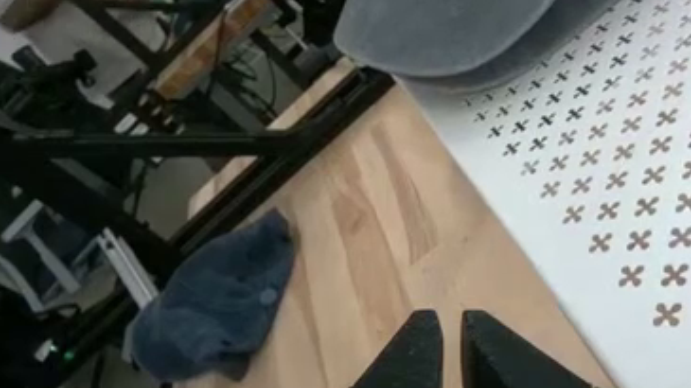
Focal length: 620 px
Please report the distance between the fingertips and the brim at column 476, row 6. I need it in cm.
16.7
